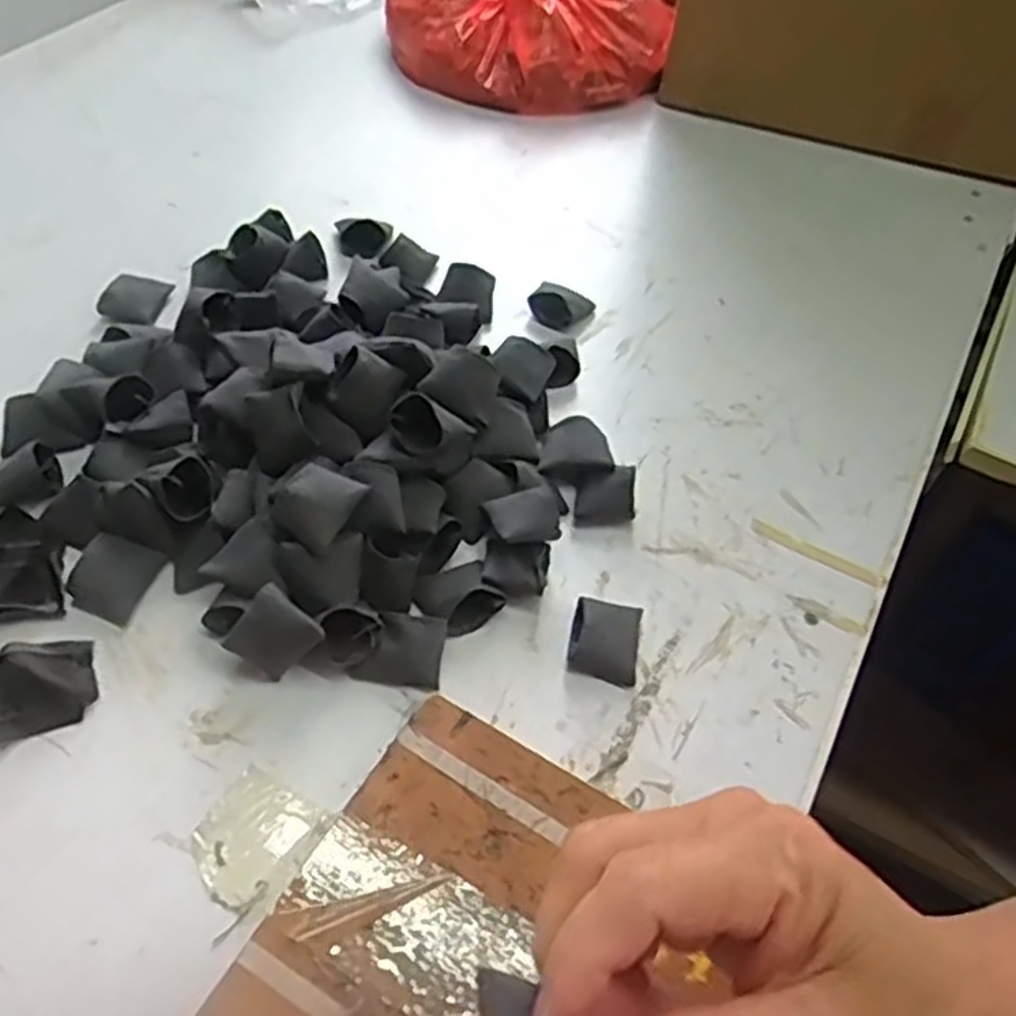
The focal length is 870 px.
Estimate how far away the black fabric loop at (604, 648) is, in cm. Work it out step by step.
Edge pixels: (613, 603), (598, 680)
Physical size ~ 4.1 cm
Size in pixels = sqrt((613 - 598)**2 + (680 - 603)**2) = 78 px
Depth = focal length * physical size / size in pixels = 870 * 4.1 / 78 = 45.7 cm
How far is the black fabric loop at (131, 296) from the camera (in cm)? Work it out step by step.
Edge pixels: (98, 298), (169, 298)
Physical size ~ 4.8 cm
Size in pixels = 169 - 98 = 71 px
Depth = focal length * physical size / size in pixels = 870 * 4.8 / 71 = 58.8 cm
